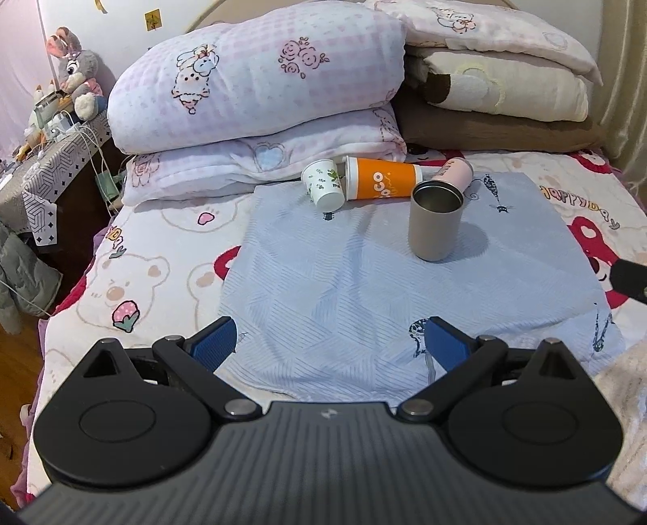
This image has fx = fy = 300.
Prompt: Is the grey cup near (436, 220) less than 16cm from the camera?
Response: no

Prompt: which one closer to camera, the surface at (114, 320) or the surface at (151, 186)? Reply in plain English.
Response: Of the surface at (114, 320) and the surface at (151, 186), the lower depth value goes to the surface at (114, 320).

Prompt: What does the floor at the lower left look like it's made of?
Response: Wood or wood-look flooring

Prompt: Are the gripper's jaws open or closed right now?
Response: The gripper is open.

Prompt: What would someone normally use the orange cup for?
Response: Holding a drink

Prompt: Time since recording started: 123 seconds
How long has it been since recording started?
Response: 123 seconds

Prompt: Is the bed near (154, 250) at less than 110cm from the camera?
Response: yes

